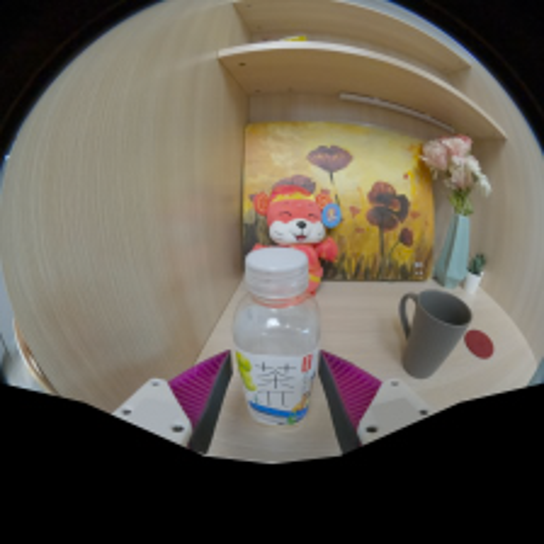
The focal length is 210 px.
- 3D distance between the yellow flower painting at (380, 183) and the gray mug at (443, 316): 34.7 centimeters
